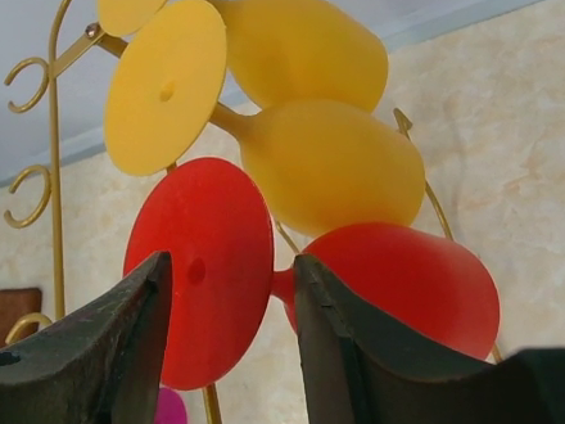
Q1. I need the actual distance from the point at (63, 355) to the point at (362, 30), not the on-screen one.
1. 14.6 cm
2. 56.8 cm
3. 28.8 cm
4. 7.4 cm
A1. 3. 28.8 cm

Q2. I need the actual distance from the point at (288, 32) to the point at (279, 135), not the on-screen one.
1. 7.0 cm
2. 11.0 cm
A2. 1. 7.0 cm

Q3. I need the actual distance from the point at (253, 270) to the point at (304, 318), not the on-screen one.
1. 0.7 cm
2. 3.0 cm
3. 0.3 cm
4. 1.4 cm
A3. 2. 3.0 cm

Q4. The point at (279, 135) is how far from the camera?
1. 24.0 cm
2. 34.1 cm
A4. 1. 24.0 cm

